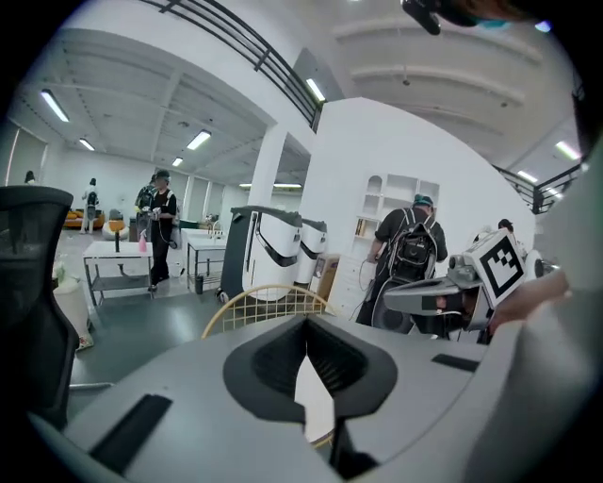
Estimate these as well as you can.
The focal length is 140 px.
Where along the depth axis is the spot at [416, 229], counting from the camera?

Seen from the camera, the spot at [416, 229] lies at a depth of 0.88 metres.

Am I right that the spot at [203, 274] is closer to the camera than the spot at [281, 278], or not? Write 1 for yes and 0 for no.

0

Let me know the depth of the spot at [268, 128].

Along the camera's viewing axis, the spot at [268, 128] is 1.77 metres out.

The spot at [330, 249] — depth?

From the lens, the spot at [330, 249] is about 2.16 metres away.

